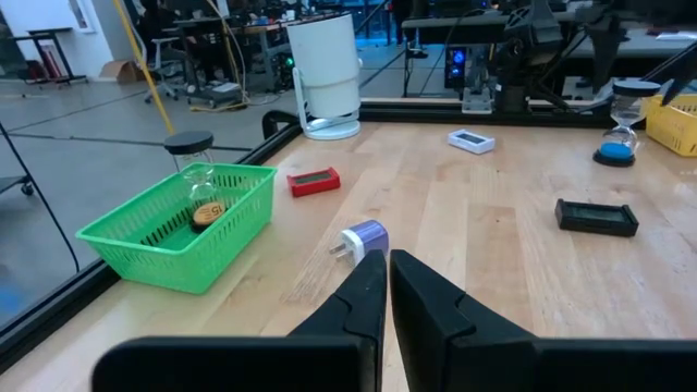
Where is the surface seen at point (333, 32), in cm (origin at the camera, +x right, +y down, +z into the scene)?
(-2.6, -25.1, 52.7)

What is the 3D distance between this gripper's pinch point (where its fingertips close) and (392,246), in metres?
0.231

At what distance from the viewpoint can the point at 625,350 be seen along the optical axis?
0.113ft

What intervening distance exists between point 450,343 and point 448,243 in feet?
0.947

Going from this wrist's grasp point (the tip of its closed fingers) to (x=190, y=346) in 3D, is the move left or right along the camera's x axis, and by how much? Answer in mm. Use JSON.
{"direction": "left", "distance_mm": 26}

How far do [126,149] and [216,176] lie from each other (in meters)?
3.250

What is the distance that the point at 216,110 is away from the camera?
12.655ft

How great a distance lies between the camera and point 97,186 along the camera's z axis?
2.430m

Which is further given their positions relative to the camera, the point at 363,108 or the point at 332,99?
the point at 363,108

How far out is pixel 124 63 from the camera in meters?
5.324

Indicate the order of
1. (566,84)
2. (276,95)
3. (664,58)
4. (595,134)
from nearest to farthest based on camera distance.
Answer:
(595,134), (664,58), (566,84), (276,95)

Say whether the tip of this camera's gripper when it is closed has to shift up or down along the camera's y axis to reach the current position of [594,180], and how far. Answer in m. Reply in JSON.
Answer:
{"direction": "up", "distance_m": 0.042}

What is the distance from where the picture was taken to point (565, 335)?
239 mm

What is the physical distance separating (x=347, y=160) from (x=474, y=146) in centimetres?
18.4

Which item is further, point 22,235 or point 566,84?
point 22,235

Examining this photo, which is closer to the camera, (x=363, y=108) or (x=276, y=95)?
(x=363, y=108)

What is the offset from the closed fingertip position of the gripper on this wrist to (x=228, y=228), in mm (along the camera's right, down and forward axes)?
(-117, 6, 196)

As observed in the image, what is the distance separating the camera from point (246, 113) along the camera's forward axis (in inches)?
145.22

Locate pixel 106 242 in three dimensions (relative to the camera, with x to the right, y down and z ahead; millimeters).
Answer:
(-190, 33, 271)

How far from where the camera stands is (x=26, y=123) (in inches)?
157.85

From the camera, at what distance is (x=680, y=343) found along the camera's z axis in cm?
3.5

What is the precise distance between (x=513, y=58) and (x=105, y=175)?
114.56 inches

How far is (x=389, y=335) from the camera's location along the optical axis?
0.249 m

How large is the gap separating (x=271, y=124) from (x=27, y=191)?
273.6 centimetres

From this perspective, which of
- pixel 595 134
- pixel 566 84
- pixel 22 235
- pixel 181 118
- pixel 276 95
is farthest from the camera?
pixel 276 95

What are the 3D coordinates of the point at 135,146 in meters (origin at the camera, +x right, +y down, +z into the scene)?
(-1.928, -0.472, 3.133)

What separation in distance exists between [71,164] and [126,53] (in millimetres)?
3616
